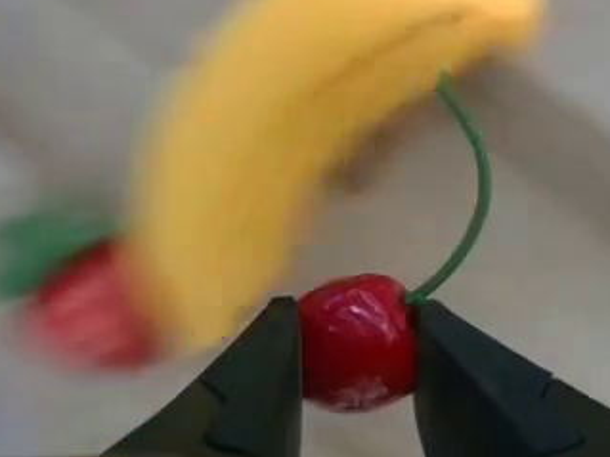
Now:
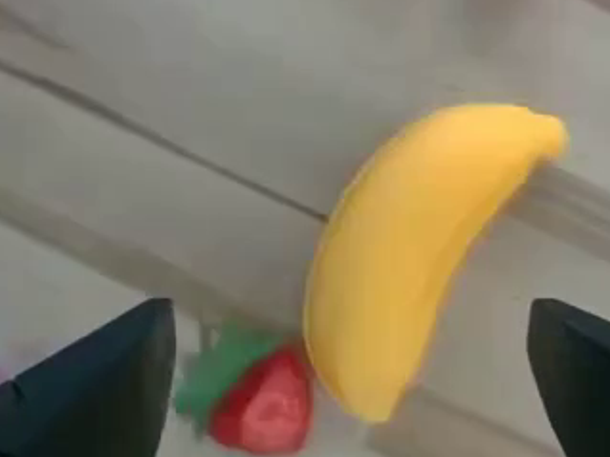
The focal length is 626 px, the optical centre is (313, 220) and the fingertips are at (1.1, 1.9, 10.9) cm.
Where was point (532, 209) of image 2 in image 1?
[481, 122]
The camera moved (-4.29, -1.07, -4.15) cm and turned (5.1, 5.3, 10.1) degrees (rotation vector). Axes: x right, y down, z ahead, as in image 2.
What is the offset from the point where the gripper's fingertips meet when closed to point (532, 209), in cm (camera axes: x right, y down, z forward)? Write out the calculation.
Same point in image 1: (481, 122)
Lens distortion: small
Corrected for the turn = (481, 122) rotated by (-5.1, -5.3, -10.1) degrees = (405, 158)
Parallax in x = 405 - 532 = -127 px
Pixels from centre = 405 - 313 = 92 px
Depth = (focal length * move right - pixels from centre * move ahead) / parallax = (626 * (-4.29) - 92 * (-4.15)) / (-127) = (-2685.54 - (-381.8)) / (-127) = -2303.74 / (-127) = 18.1 cm
Right of the camera = (x - centre x) * depth / focal length = (532 - 313) * 18.1 / 626 = 6.3 cm
Down from the camera = (y - centre y) * depth / focal length = (209 - 220) * 18.1 / 626 = -0.3 cm
From the fingertips = (right, down, depth) - fingertips = (6.3, -0.3, 18.1) - (1.1, 1.9, 10.9) = (5.2, -2.2, 7.2) cm
Between the fingers? no
